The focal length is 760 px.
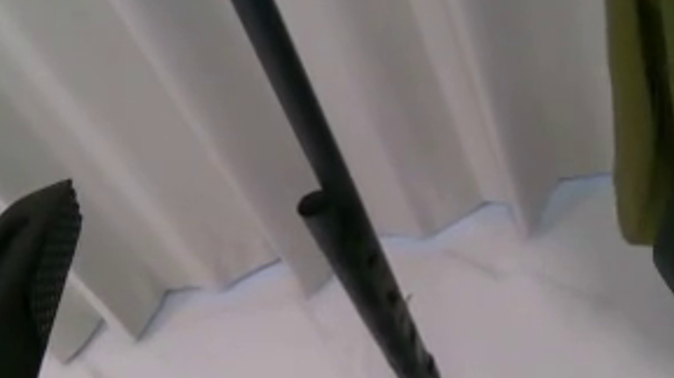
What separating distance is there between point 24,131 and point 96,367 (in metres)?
0.53

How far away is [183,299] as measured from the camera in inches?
61.19

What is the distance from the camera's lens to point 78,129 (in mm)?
1231

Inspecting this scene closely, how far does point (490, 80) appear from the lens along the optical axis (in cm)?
116.6

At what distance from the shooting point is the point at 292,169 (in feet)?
4.30

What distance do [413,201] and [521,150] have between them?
21.3cm

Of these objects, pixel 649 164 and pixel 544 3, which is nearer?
pixel 649 164

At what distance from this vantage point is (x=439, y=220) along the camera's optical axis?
4.662ft

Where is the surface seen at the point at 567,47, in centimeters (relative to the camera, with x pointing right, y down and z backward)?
(35.3, -21.5, -118.9)

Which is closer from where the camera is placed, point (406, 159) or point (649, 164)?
point (649, 164)

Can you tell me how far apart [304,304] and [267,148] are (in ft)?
1.11

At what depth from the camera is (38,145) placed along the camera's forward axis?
1.25 m

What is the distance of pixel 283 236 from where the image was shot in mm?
1372

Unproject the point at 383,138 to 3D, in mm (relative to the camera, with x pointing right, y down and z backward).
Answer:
(76, -82, -1273)

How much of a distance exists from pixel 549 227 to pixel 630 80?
818 millimetres

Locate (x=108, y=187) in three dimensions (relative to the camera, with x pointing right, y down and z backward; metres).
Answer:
(-0.408, -0.001, -1.339)

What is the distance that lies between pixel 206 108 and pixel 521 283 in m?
0.61

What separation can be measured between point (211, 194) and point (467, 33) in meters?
0.53

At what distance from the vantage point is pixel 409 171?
133.1 cm

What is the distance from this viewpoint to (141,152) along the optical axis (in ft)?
4.18
